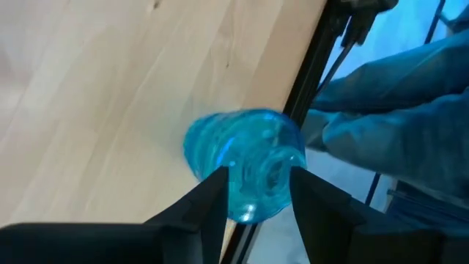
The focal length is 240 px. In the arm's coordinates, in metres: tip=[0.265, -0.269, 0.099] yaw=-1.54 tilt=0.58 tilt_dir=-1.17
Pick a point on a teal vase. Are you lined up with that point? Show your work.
Teal vase: at (245, 165)
Going straight down, the gripper lands at: (239, 167)
Error right in the picture ≈ 0.003 m
Error up in the picture ≈ 0.001 m
Picture right, in the arm's axes = (cos(yaw), sin(yaw)) = (cos(-1.54), sin(-1.54)) = (0.031, -1.000)
Picture up, in the arm's axes = (-sin(yaw), cos(yaw)) = (1.000, 0.031)
Move = error right × picture right + error up × picture up = 0.003 × (0.031, -1.000) + 0.001 × (1.000, 0.031) = (0.001, -0.003) m
New position = tip + move = (0.265, -0.269) + (0.001, -0.003) = (0.266, -0.272) m
Length of the move = √(0.001² + (-0.003)²) = 0.003 m
Lined up (within 0.02 m)? 0.003 < 0.02, so yes
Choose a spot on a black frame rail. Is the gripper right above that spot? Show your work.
Black frame rail: at (308, 70)
Going straight down, the gripper lands at: (239, 167)
Error right in the picture ≈ 0.129 m
Error up in the picture ≈ 0.064 m
Picture right, in the arm's axes = (cos(yaw), sin(yaw)) = (cos(-1.54), sin(-1.54)) = (0.031, -1.000)
Picture up, in the arm's axes = (-sin(yaw), cos(yaw)) = (1.000, 0.031)
Move = error right × picture right + error up × picture up = 0.129 × (0.031, -1.000) + 0.064 × (1.000, 0.031) = (0.068, -0.127) m
New position = tip + move = (0.265, -0.269) + (0.068, -0.127) = (0.333, -0.396) m
Length of the move = √(0.068² + (-0.127)²) = 0.144 m
Lined up (within 0.02 m)? 0.144 ≥ 0.02, so no
